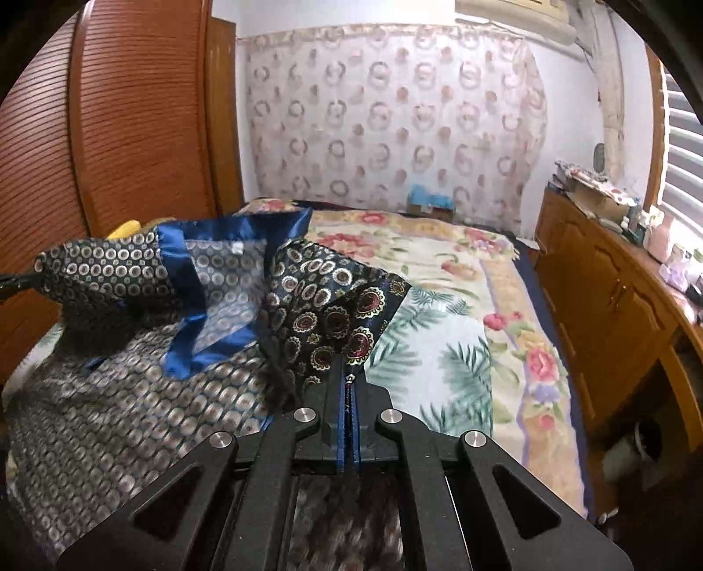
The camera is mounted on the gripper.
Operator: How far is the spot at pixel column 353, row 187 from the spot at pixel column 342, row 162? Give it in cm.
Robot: About 21 cm, straight-line.
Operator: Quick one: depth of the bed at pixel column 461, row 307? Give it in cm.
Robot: Looks like 74 cm.
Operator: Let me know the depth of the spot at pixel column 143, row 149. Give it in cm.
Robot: Roughly 75 cm from the viewpoint.
